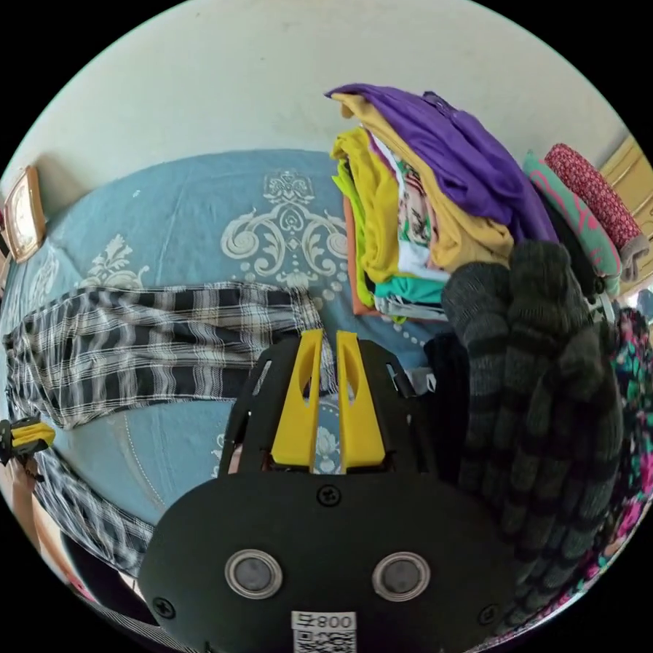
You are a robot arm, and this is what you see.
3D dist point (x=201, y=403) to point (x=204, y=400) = 0.6 centimeters.
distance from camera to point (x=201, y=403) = 23.4 centimeters.
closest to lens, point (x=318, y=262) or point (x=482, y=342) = Point (x=482, y=342).
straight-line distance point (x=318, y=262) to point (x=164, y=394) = 31.2 centimeters.
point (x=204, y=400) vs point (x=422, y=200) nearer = Point (x=422, y=200).
